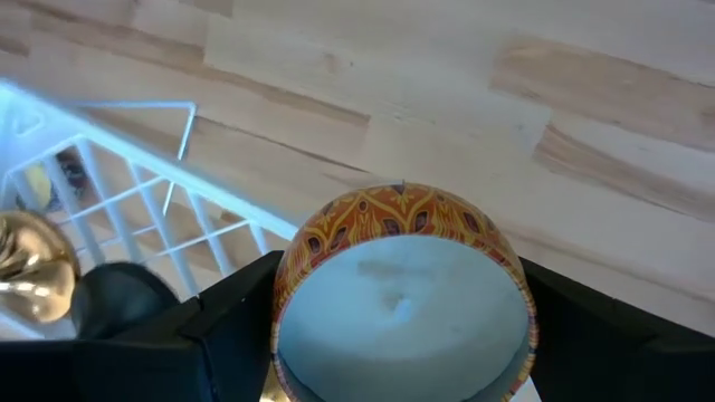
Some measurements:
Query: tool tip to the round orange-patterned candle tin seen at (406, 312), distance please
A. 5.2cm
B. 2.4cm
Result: B
